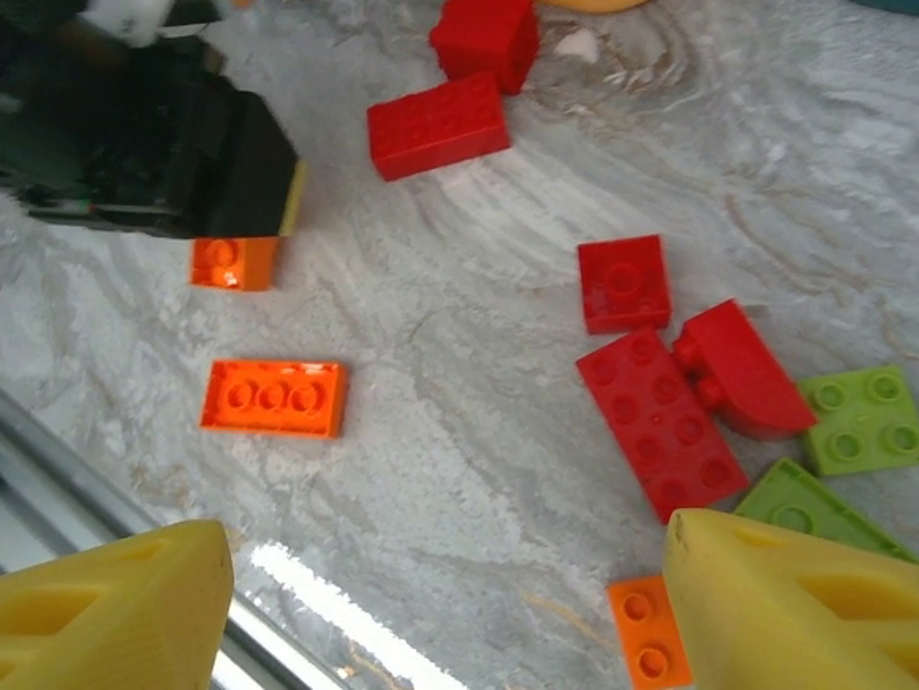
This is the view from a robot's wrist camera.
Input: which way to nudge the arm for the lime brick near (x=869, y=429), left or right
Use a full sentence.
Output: To reach the lime brick near (x=869, y=429), the hand has to go right.
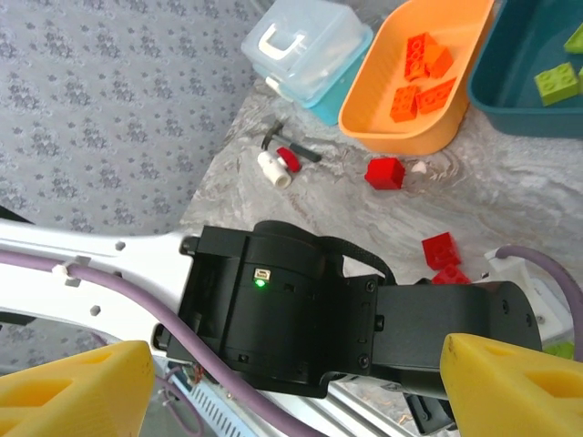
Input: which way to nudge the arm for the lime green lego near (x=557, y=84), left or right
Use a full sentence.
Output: To reach the lime green lego near (x=557, y=84), the hand has to go right.
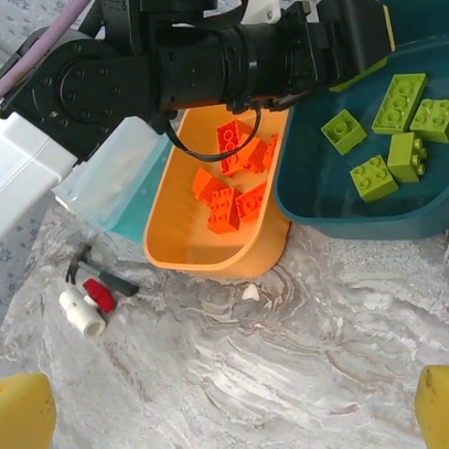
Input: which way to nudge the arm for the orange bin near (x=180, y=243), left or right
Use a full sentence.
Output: To reach the orange bin near (x=180, y=243), the hand has to go left.
